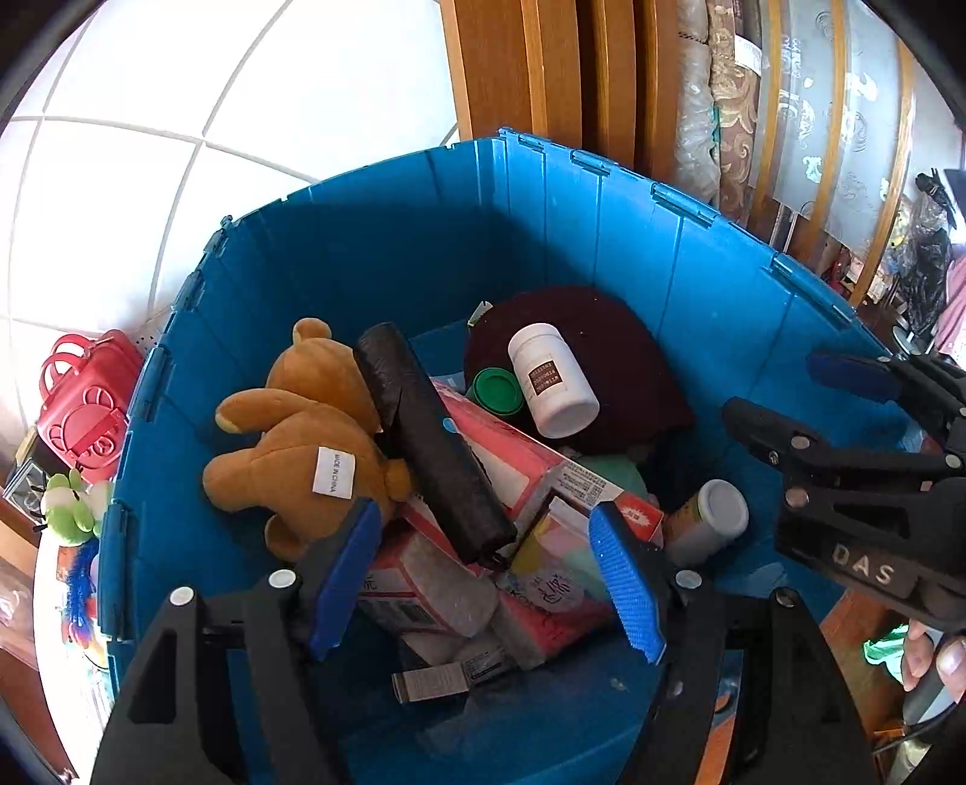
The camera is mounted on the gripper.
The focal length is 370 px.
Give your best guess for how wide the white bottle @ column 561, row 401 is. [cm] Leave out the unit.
4.4
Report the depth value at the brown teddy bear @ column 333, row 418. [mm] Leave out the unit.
192
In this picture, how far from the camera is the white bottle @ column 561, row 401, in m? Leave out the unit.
0.243
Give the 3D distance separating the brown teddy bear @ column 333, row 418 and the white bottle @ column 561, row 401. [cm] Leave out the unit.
14.3
